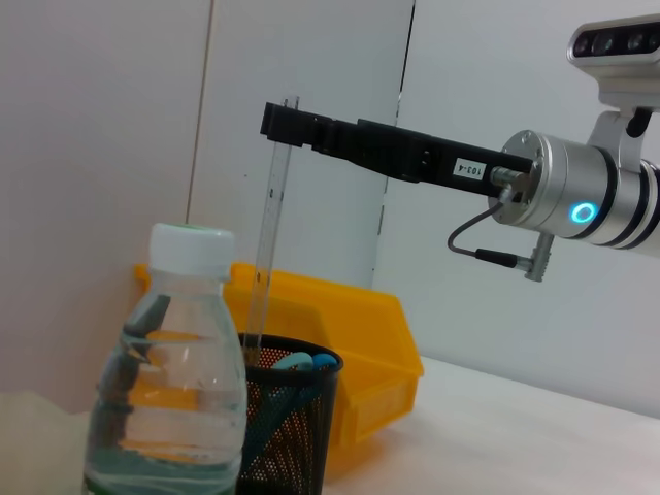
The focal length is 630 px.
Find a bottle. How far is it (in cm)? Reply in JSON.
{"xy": [166, 433], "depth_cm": 22.8}
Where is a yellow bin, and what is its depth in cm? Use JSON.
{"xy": [356, 322], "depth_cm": 56.7}
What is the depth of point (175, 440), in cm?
22.9
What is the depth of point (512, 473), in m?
0.507
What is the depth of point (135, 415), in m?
0.228
